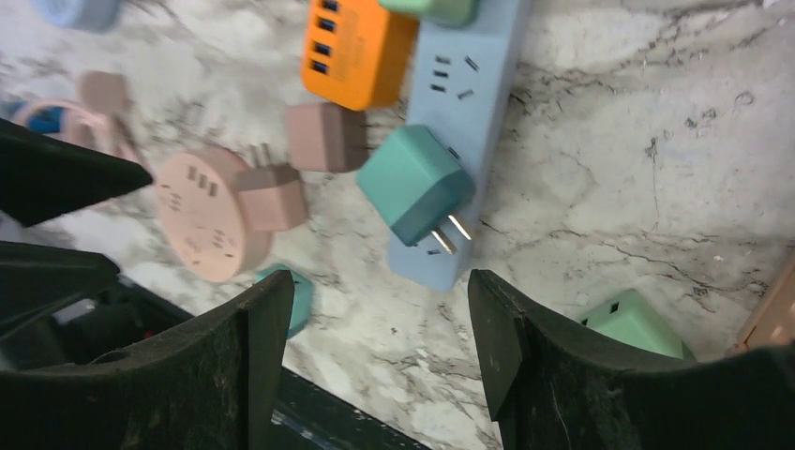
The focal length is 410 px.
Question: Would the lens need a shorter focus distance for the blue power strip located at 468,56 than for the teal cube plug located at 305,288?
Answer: Yes

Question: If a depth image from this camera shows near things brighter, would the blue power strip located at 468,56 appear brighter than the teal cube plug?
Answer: Yes

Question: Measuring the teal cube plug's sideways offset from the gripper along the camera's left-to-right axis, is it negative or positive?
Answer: Negative

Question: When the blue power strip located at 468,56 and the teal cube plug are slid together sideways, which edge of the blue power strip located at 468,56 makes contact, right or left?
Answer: Left

